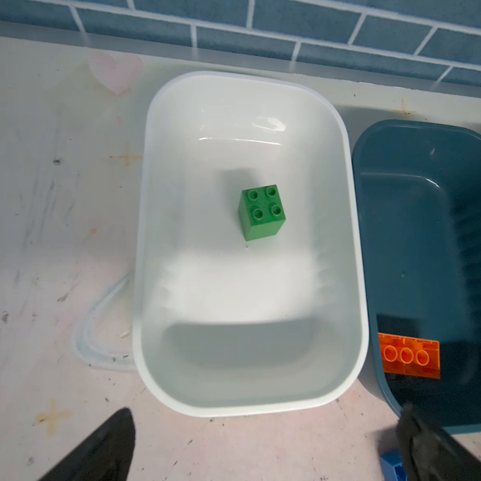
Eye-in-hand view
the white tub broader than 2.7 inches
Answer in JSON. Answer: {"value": true}
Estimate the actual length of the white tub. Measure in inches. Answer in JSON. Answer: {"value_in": 9.6}
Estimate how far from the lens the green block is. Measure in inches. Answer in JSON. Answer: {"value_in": 9.0}
